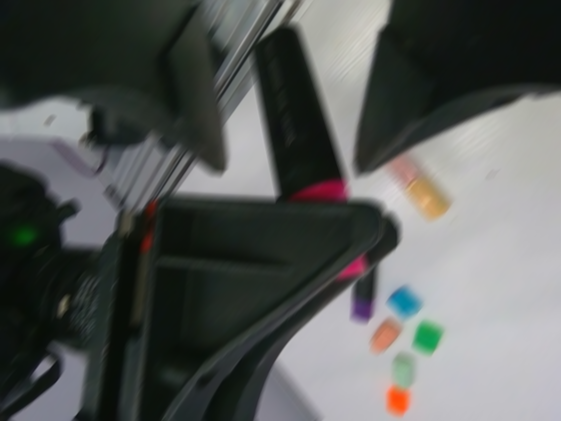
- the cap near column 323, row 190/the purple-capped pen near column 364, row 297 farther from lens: the purple-capped pen
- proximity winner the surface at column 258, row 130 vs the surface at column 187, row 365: the surface at column 187, row 365
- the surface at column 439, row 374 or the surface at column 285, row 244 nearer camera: the surface at column 285, row 244
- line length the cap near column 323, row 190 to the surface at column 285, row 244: 23 millimetres
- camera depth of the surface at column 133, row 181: 636 millimetres
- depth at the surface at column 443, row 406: 443 millimetres
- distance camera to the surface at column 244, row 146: 466 millimetres
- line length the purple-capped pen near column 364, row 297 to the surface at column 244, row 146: 251 millimetres
